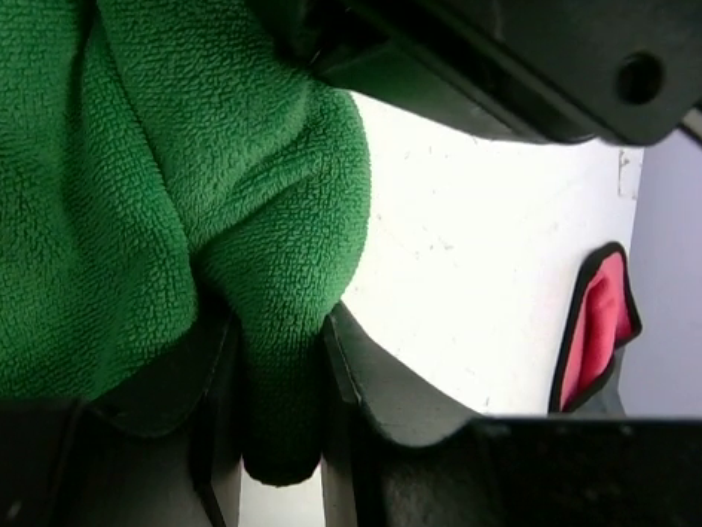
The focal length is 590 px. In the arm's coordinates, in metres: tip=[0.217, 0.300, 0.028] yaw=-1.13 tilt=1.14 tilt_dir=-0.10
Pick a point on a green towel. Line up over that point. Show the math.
Green towel: pixel (57, 134)
Going straight down, the gripper lands at: (261, 301)
Offset right in the picture ~ -0.057 m
Offset up in the picture ~ 0.036 m
Picture right, in the arm's axes = (cos(yaw), sin(yaw)) = (cos(-1.13), sin(-1.13)) = (0.427, -0.904)
Picture up, in the arm's axes = (-sin(yaw), cos(yaw)) = (0.904, 0.427)
Move = offset right * picture right + offset up * picture up = -0.057 * (0.427, -0.904) + 0.036 * (0.904, 0.427) = (0.008, 0.067) m
Target = tip + move = (0.217, 0.300) + (0.008, 0.067) = (0.225, 0.367) m
Distance to move = sqrt(0.008**2 + 0.067**2) = 0.067 m
Lined up before moving (within 0.02 m)? 0.067 >= 0.02, so no
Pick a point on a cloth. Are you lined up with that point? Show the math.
Cloth: pixel (603, 323)
Going straight down, the gripper lands at: (261, 301)
Offset right in the picture ~ 0.392 m
Offset up in the picture ~ -0.049 m
Picture right, in the arm's axes = (cos(yaw), sin(yaw)) = (cos(-1.13), sin(-1.13)) = (0.427, -0.904)
Picture up, in the arm's axes = (-sin(yaw), cos(yaw)) = (0.904, 0.427)
Move = offset right * picture right + offset up * picture up = 0.392 * (0.427, -0.904) + (-0.049) * (0.904, 0.427) = (0.123, -0.375) m
Target = tip + move = (0.217, 0.300) + (0.123, -0.375) = (0.340, -0.075) m
Distance to move = sqrt(0.123**2 + (-0.375)**2) = 0.395 m
Lined up (within 0.02 m)? 0.395 >= 0.02, so no
